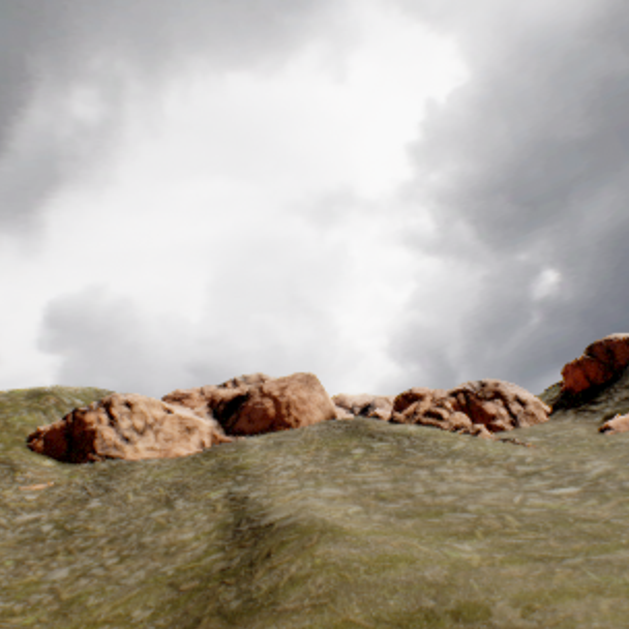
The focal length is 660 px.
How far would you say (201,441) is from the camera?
51586 mm

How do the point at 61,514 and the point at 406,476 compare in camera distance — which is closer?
the point at 406,476

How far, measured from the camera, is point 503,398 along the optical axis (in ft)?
174

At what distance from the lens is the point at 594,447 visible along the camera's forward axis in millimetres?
36711

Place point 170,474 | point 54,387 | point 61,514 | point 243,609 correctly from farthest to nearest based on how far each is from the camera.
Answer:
point 54,387 → point 170,474 → point 61,514 → point 243,609

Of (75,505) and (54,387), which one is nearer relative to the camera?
(75,505)

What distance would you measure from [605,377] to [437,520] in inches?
1411

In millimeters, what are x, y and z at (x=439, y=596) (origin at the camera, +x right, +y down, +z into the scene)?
(3092, 6867, 16354)

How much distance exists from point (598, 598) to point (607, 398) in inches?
1525

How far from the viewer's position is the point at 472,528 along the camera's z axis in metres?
22.7

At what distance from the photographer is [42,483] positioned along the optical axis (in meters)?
45.0

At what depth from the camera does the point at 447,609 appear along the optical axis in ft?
51.4

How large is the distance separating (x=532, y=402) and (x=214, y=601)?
40.5 m

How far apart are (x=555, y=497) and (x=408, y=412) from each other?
21.9m

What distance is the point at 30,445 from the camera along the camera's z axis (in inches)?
2205

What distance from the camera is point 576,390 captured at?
56935 mm

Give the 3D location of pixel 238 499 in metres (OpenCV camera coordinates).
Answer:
(-3.45, 8.67, 31.70)

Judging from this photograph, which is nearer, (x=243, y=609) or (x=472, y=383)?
(x=243, y=609)

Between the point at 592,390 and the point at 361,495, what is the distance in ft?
108

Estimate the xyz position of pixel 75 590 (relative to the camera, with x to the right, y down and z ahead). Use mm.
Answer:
(-8481, 9875, 24630)

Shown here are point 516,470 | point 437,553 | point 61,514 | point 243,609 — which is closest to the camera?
point 243,609

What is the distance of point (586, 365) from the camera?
56048 millimetres

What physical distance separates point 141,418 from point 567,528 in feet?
135
